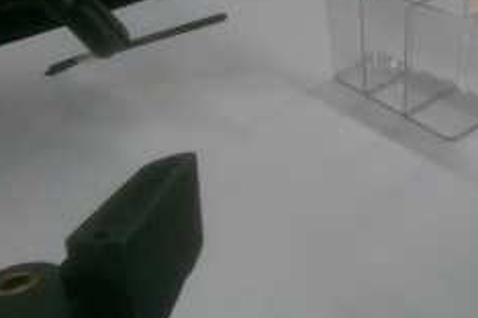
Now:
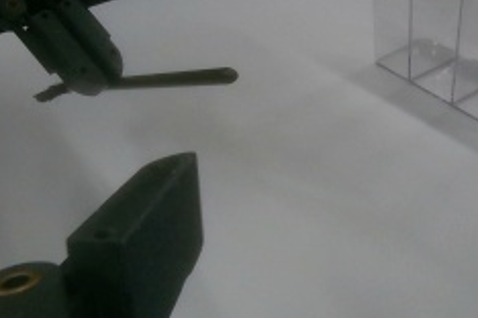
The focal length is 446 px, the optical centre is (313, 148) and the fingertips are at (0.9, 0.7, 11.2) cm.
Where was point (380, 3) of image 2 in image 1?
[334, 21]
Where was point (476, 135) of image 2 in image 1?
[428, 143]
